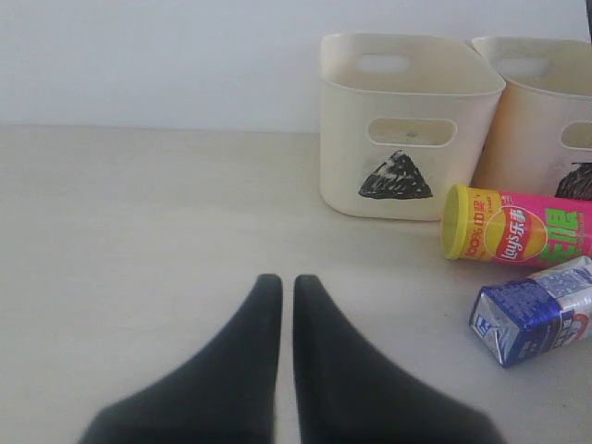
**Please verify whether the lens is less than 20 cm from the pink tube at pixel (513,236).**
No

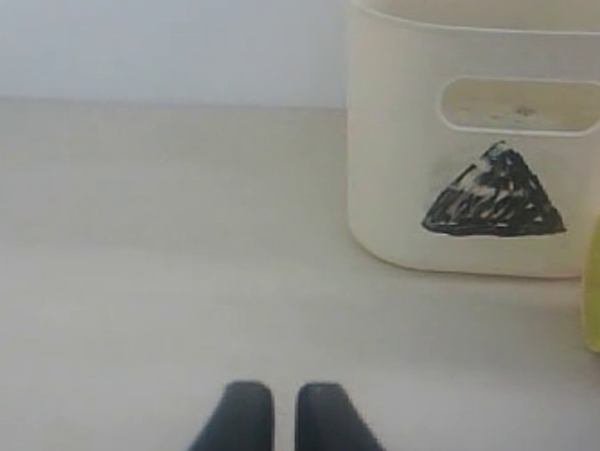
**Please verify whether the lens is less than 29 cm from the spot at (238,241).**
No

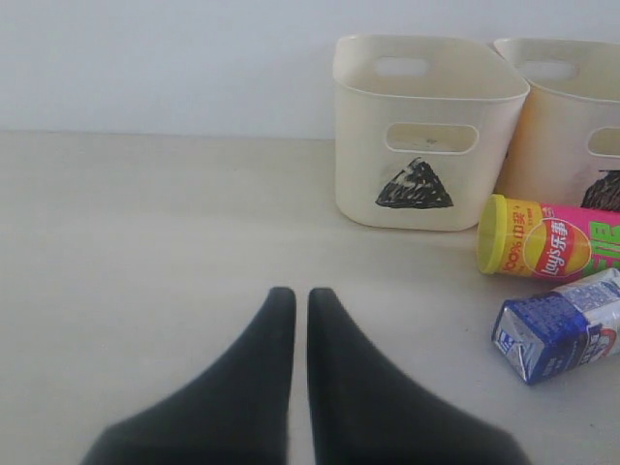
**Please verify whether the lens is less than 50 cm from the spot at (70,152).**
No

